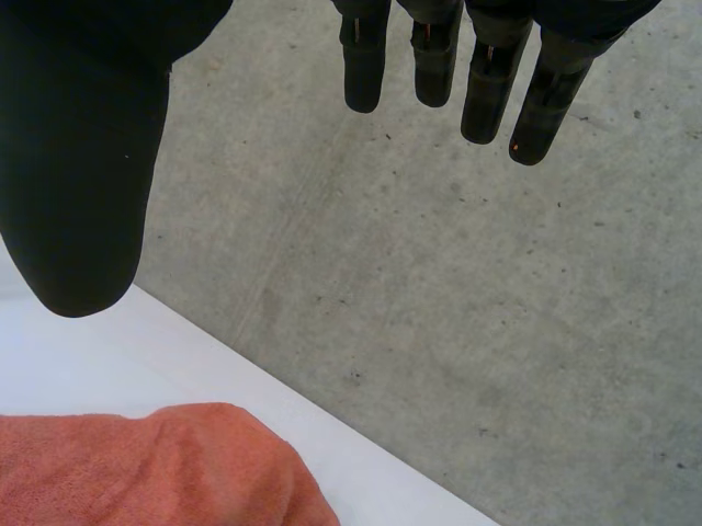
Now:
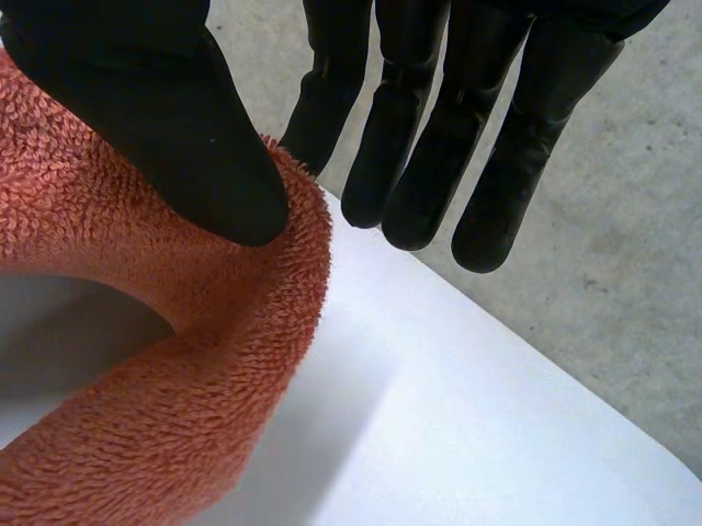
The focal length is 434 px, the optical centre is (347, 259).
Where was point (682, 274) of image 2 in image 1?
[548, 418]
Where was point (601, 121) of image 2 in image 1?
[466, 304]
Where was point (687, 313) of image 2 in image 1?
[559, 449]
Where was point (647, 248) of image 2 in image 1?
[519, 399]
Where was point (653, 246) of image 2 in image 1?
[522, 397]
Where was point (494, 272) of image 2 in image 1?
[407, 428]
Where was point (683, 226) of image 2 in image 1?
[540, 380]
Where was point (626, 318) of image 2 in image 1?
[516, 457]
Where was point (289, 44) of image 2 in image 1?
[219, 250]
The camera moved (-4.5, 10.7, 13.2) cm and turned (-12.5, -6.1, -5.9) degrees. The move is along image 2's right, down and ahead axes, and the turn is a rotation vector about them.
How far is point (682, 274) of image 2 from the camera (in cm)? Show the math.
Match in image 1: (548, 418)
Lens distortion: small
With the camera's turn undone = (548, 418) rotated by (12.5, 6.1, 5.9) degrees = (580, 344)
Shift in x = 580 - 682 = -102 px
Pixels from centre = 580 - 347 = 233 px
Depth = (focal length * move right - pixels from centre * move ahead) / shift = (434 * (-4.5) - 233 * 13.2) / (-102) = (-1953 - 3075.6) / (-102) = -5028.6 / (-102) = 49.3 cm
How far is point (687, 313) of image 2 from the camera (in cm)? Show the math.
Match in image 1: (559, 449)
Lens distortion: small
With the camera's turn undone = (559, 449) rotated by (12.5, 6.1, 5.9) degrees = (585, 374)
Shift in x = 585 - 687 = -102 px
Pixels from centre = 585 - 347 = 238 px
Depth = (focal length * move right - pixels from centre * move ahead) / shift = (434 * (-4.5) - 238 * 13.2) / (-102) = (-1953 - 3141.6) / (-102) = -5094.6 / (-102) = 49.9 cm
